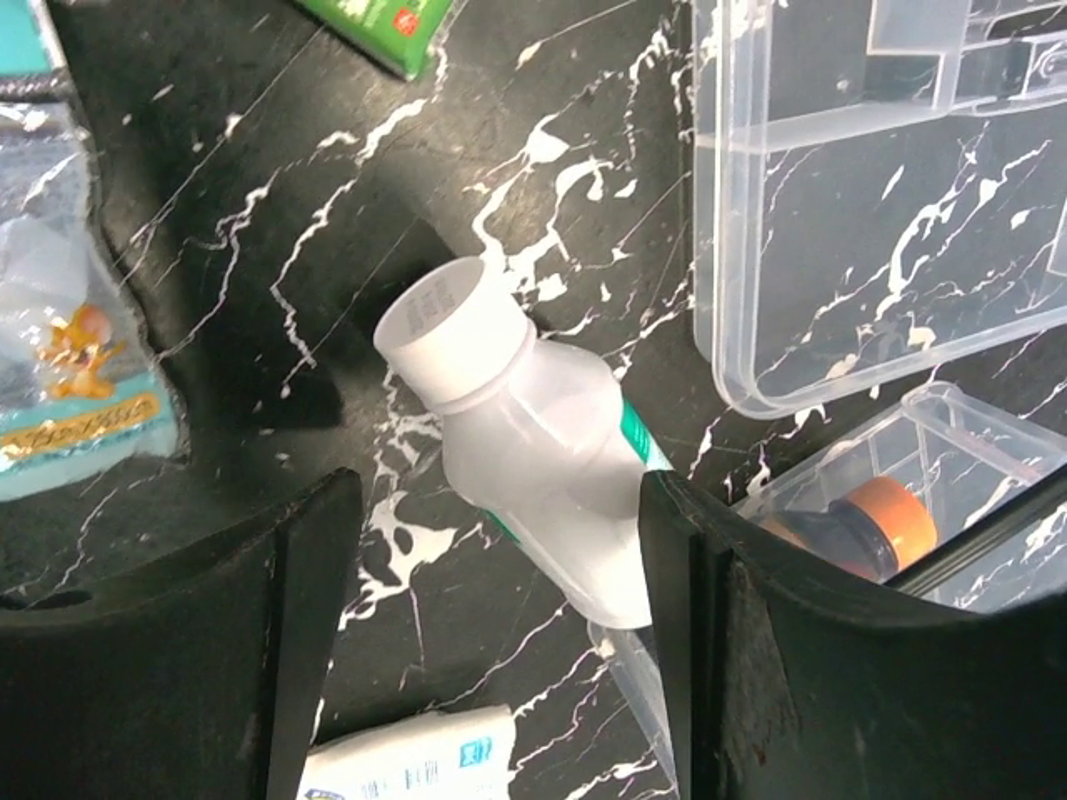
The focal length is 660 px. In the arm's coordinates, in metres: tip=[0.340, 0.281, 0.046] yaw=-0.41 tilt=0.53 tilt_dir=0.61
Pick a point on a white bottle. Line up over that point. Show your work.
White bottle: pixel (546, 449)
Spot straight below the gripper: (499, 480)
Offset right in the picture: about 0.007 m
Offset up in the picture: about 0.013 m
Picture right, in the arm's axes = (cos(yaw), sin(yaw)) = (cos(-0.41), sin(-0.41)) = (0.917, -0.399)
Picture up, in the arm's axes = (-sin(yaw), cos(yaw)) = (0.399, 0.917)
Move = offset right * picture right + offset up * picture up = 0.007 * (0.917, -0.399) + 0.013 * (0.399, 0.917) = (0.012, 0.009) m
Goal = tip + move = (0.340, 0.281) + (0.012, 0.009) = (0.352, 0.290) m
Length of the move = sqrt(0.012^2 + 0.009^2) = 0.015 m
Lined up before the move (within 0.02 m)? 0.015 < 0.02, so yes
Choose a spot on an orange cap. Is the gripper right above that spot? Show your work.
Orange cap: pixel (894, 509)
Spot straight below the gripper: (499, 480)
Offset right in the picture: about 0.131 m
Offset up in the picture: about -0.037 m
Picture right, in the arm's axes = (cos(yaw), sin(yaw)) = (cos(-0.41), sin(-0.41)) = (0.917, -0.399)
Picture up, in the arm's axes = (-sin(yaw), cos(yaw)) = (0.399, 0.917)
Move = offset right * picture right + offset up * picture up = 0.131 * (0.917, -0.399) + (-0.037) * (0.399, 0.917) = (0.105, -0.086) m
Goal = tip + move = (0.340, 0.281) + (0.105, -0.086) = (0.445, 0.195) m
Length of the move = sqrt(0.105^2 + (-0.086)^2) = 0.136 m
Lined up (within 0.02 m)? 0.136 >= 0.02, so no
